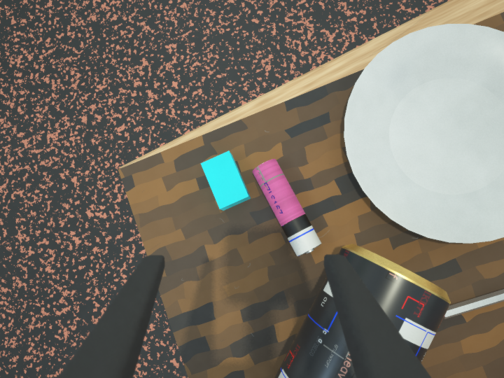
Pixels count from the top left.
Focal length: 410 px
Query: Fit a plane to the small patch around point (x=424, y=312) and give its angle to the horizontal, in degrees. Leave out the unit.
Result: 27
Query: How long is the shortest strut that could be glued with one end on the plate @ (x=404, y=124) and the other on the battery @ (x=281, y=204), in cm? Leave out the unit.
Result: 4.0
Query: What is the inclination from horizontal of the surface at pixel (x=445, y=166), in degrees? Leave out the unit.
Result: 0
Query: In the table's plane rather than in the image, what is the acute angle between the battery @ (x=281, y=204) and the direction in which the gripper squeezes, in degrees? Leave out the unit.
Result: 63
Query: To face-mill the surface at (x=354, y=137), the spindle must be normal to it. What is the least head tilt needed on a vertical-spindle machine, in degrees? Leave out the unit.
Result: 24
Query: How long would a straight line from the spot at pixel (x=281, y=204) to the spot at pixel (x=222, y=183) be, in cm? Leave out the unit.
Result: 4.2
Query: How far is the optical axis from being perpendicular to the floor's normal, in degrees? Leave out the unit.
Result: 81
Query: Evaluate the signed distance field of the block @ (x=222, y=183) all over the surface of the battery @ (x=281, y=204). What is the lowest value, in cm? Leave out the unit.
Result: 0.9
